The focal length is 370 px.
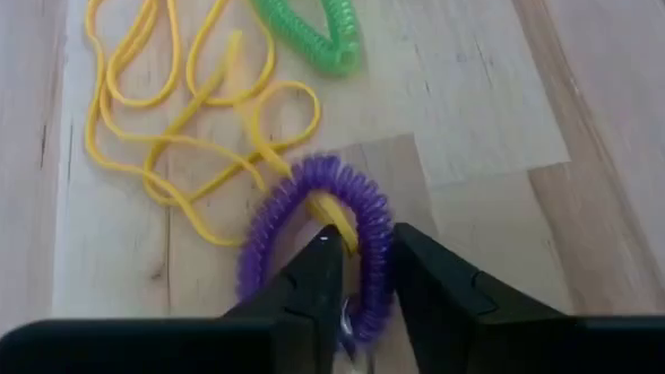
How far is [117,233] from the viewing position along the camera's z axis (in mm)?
141

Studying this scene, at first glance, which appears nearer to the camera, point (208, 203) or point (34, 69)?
point (208, 203)

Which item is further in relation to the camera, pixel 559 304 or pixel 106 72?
pixel 106 72

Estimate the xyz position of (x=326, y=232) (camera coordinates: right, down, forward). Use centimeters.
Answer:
(-0.2, 1.2, 10.0)

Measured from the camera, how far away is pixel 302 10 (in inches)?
5.87

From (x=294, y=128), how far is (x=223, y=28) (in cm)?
5.6

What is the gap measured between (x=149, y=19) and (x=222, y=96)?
0.053m

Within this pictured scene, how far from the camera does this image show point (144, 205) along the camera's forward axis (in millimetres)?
142

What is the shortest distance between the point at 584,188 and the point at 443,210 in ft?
0.146

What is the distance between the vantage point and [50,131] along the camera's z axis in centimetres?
15.7

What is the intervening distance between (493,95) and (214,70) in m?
0.108

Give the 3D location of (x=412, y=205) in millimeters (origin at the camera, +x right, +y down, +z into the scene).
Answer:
(27, 6, 124)

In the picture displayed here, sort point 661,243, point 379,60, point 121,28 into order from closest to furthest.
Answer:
point 661,243, point 379,60, point 121,28

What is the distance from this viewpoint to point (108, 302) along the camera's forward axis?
0.444ft

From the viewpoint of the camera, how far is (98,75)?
0.513ft

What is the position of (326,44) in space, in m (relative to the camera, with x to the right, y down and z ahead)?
(-0.002, -0.052, 0.133)

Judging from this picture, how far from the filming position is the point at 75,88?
16.0cm

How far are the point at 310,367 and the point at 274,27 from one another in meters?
0.124

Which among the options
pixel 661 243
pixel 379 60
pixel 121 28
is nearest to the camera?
pixel 661 243

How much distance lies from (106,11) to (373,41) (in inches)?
4.83

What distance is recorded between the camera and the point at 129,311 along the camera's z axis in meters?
0.133

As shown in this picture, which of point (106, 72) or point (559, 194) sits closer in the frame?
point (559, 194)

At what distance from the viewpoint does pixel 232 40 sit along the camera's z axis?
0.496ft
